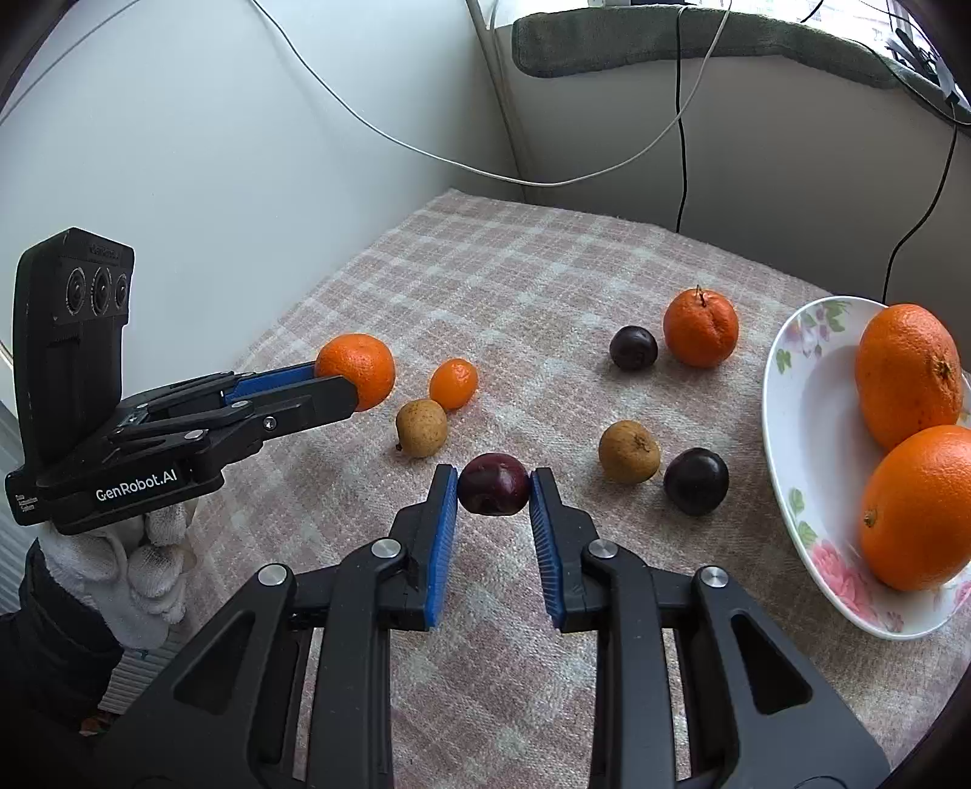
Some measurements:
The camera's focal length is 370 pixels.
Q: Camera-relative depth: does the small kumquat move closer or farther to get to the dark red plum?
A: closer
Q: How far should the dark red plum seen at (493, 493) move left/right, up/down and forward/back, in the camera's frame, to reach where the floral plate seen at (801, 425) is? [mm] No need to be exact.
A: right: 138 millimeters, then up: 15 millimeters, then forward: 11 millimeters
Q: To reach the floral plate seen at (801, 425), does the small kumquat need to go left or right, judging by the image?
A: right
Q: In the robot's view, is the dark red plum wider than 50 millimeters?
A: nope
